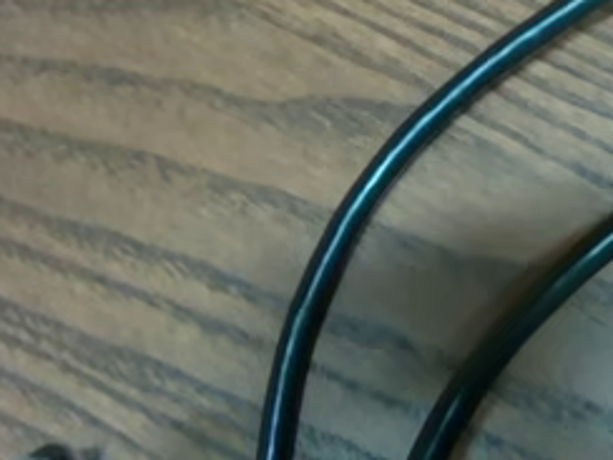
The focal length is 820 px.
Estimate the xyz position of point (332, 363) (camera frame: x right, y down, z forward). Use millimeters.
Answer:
(4, 21, 128)

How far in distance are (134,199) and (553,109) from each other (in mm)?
72

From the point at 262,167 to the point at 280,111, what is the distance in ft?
0.033

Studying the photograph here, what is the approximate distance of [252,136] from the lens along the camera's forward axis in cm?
14.1

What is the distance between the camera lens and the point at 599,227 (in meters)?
0.121

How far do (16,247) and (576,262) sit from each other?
9.5cm

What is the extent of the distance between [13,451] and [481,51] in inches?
3.95

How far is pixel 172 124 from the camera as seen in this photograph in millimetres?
145

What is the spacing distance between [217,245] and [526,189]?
0.168 ft

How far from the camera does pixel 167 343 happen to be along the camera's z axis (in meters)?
0.136

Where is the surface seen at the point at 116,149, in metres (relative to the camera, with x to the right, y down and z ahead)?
(-0.033, -0.014, 0.147)

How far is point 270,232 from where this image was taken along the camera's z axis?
136mm

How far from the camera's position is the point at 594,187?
4.86 inches

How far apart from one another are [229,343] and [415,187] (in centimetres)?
3.9

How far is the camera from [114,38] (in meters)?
0.153

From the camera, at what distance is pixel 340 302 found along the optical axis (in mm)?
130

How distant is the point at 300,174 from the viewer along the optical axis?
0.137m

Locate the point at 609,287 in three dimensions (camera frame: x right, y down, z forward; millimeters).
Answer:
(46, 9, 119)
